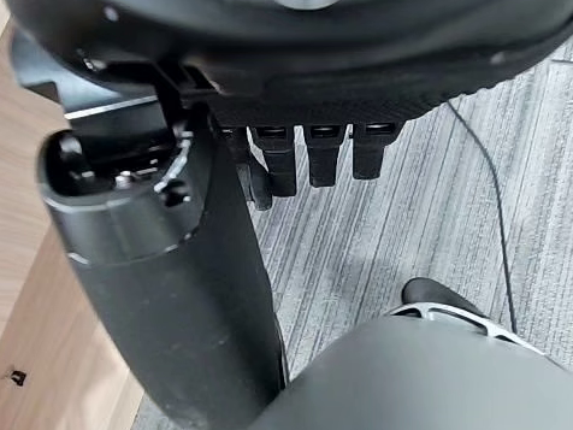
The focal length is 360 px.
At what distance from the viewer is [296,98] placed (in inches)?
2.52

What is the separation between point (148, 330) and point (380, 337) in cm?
6.6

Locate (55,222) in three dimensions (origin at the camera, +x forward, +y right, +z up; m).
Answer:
(0.061, -0.039, -0.001)

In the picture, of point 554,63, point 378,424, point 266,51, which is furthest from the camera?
point 554,63

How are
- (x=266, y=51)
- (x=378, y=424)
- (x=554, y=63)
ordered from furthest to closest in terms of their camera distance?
(x=554, y=63), (x=378, y=424), (x=266, y=51)

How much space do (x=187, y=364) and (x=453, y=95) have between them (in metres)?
0.075

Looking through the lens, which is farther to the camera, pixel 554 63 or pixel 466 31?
pixel 554 63

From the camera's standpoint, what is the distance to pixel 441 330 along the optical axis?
11.4 centimetres

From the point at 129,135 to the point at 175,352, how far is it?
44 mm

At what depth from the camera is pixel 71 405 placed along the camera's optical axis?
46.3 centimetres

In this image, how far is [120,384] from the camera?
453 mm

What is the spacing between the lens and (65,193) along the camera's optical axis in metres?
0.060

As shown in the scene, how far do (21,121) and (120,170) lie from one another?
569 millimetres

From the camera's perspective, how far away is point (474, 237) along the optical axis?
1.596 feet

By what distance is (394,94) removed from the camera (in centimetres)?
6.3

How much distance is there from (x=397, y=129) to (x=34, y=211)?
600 mm

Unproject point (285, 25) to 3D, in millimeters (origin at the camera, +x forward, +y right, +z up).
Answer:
(48, 0, 25)

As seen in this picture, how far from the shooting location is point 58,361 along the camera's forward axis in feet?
1.594

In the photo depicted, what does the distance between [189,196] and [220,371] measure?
44 mm

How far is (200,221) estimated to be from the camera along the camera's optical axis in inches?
2.52

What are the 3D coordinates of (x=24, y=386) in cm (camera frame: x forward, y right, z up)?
(49.5, -35.8, -23.4)

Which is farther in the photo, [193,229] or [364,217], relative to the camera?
[364,217]

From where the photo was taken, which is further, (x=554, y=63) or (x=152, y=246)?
(x=554, y=63)
